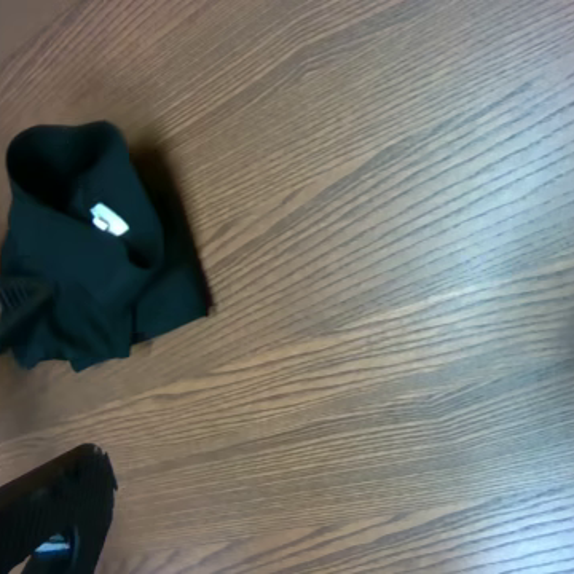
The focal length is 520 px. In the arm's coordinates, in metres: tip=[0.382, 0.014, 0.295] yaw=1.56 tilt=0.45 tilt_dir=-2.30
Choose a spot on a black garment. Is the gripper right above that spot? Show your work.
Black garment: at (129, 286)
Going straight down, the gripper lands at: (500, 280)
Gap right in the picture ≈ -0.307 m
Gap up in the picture ≈ -0.017 m
Picture right, in the arm's axes = (cos(yaw), sin(yaw)) = (cos(1.56), sin(1.56)) = (0.011, 1.000)
Picture up, in the arm's axes = (-sin(yaw), cos(yaw)) = (-1.000, 0.011)
Move = gap right × picture right + gap up × picture up = -0.307 × (0.011, 1.000) + (-0.017) × (-1.000, 0.011) = (0.014, -0.307) m
Target = tip + move = (0.382, 0.014) + (0.014, -0.307) = (0.396, -0.293) m
Distance to move = √(0.014² + (-0.307)²) = 0.307 m
Lined up (within 0.02 m)? 0.307 ≥ 0.02, so no
